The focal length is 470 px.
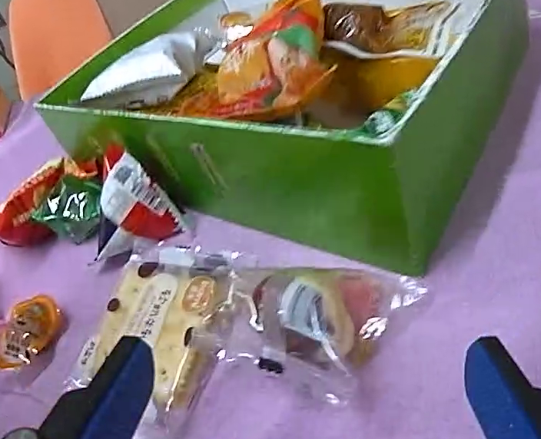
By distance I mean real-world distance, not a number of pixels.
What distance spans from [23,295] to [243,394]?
0.571 ft

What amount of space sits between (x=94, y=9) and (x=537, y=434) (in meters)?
1.014

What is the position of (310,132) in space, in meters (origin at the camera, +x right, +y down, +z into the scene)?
(0.012, -0.028, 0.150)

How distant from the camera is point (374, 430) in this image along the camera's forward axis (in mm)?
142

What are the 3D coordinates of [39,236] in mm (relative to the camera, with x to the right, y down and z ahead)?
(-154, 11, 288)

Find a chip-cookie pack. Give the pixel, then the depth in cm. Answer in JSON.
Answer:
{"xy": [166, 327], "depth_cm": 18.8}

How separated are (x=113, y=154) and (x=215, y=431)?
145mm

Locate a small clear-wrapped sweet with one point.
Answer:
(319, 311)

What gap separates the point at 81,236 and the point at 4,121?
0.372 m

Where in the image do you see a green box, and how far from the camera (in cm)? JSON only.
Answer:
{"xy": [327, 188], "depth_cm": 16.6}

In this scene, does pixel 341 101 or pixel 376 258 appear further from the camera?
pixel 341 101

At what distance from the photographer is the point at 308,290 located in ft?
0.460

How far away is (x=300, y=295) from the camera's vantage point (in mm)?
140

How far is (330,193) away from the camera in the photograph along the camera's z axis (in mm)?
168

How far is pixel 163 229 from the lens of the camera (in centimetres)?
24.4

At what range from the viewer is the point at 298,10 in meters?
0.225

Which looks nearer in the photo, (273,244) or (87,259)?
(273,244)

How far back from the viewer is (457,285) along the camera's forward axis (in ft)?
0.552

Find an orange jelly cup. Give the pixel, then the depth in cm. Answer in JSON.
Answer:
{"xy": [27, 331], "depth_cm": 21.5}

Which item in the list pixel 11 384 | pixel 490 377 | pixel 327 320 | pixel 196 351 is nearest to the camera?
pixel 490 377

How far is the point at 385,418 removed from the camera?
0.469 feet
